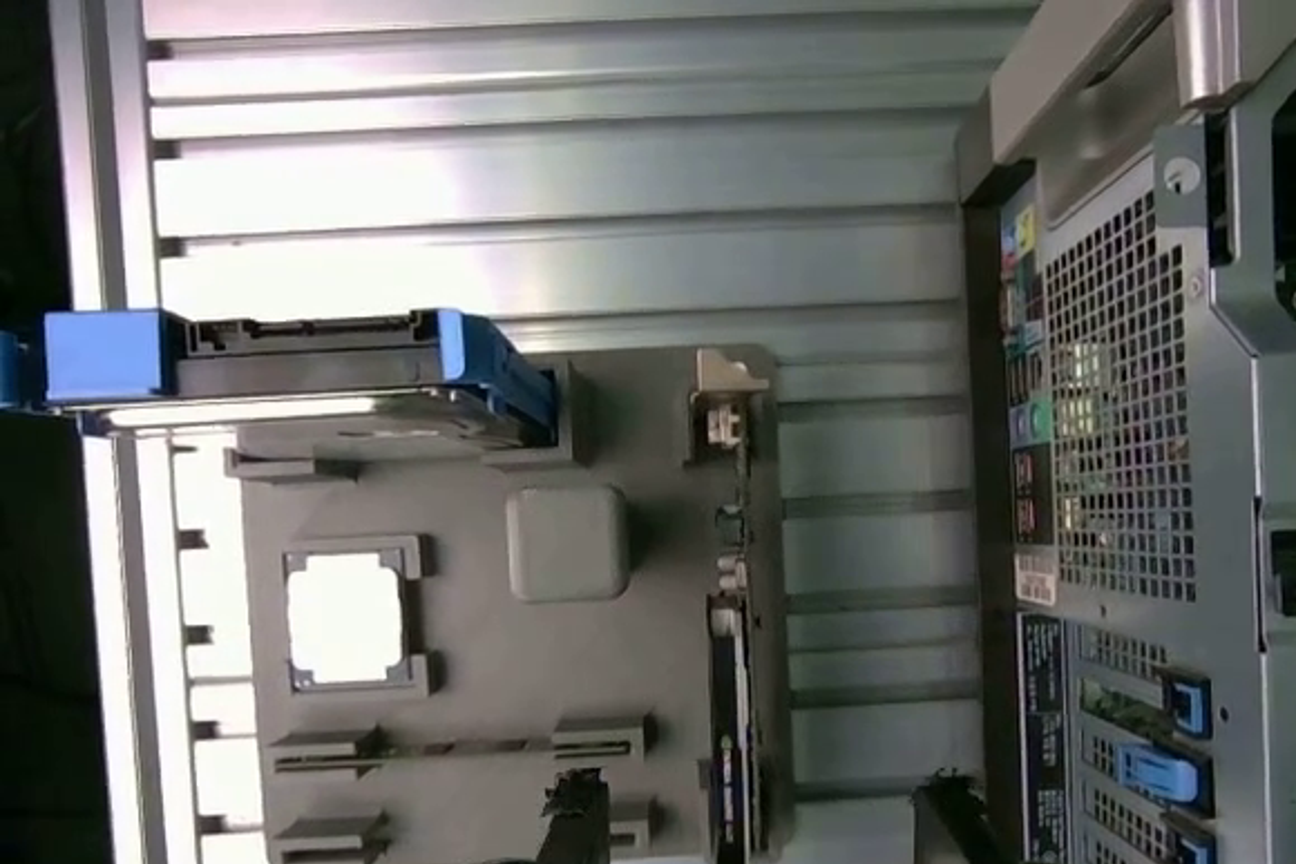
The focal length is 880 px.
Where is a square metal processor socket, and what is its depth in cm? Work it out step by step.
Location: (349, 586)
Edge pixels: (352, 540), (359, 689)
Apparent size = √((359 - 352)² + (689 - 540)²) = 149 px
Actual size ≈ 5.9 cm
Distance from the camera = focal length × actual size / apparent size = 880 × 5.9 / 149 = 34.8 cm
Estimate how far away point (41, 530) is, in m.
1.24
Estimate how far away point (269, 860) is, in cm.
34.6
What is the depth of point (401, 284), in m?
0.36
